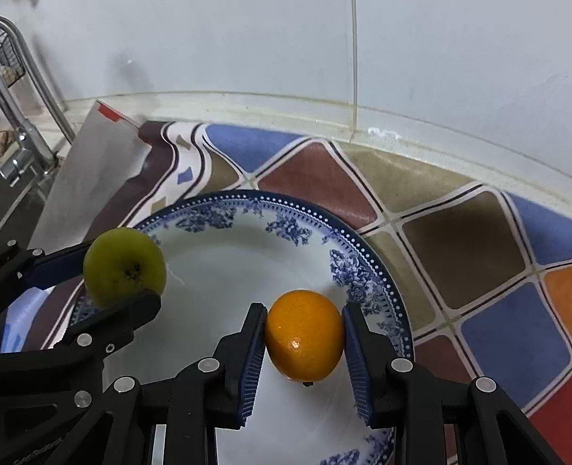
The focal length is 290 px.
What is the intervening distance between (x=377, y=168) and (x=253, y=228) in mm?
87

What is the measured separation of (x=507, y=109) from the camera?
0.370 feet

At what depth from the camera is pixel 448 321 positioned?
0.452 ft

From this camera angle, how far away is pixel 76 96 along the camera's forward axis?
321 millimetres

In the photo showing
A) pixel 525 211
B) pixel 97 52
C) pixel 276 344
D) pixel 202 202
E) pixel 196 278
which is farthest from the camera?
pixel 97 52

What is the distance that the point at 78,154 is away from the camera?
199mm

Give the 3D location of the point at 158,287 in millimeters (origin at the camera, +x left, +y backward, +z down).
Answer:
(68, -140, 29)

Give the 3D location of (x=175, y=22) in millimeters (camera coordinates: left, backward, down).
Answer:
(88, -166, -161)

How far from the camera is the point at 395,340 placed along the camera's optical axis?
127 mm

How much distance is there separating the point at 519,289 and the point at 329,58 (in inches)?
7.39

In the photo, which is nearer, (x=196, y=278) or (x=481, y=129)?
(x=481, y=129)

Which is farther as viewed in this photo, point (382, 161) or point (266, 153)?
point (266, 153)

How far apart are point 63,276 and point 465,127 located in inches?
9.84

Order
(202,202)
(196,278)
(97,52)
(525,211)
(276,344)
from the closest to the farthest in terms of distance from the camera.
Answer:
(276,344) → (525,211) → (196,278) → (202,202) → (97,52)

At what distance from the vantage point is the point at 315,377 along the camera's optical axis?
0.318ft

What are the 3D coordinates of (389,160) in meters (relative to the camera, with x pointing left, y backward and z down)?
(-0.060, -0.158, -0.043)

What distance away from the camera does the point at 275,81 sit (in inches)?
7.11

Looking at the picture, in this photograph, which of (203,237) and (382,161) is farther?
(203,237)

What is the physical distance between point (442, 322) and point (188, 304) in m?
0.15

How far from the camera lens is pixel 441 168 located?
14.6cm

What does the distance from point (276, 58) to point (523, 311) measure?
0.23 m

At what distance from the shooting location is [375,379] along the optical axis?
0.220ft

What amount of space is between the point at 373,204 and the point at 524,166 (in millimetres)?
105
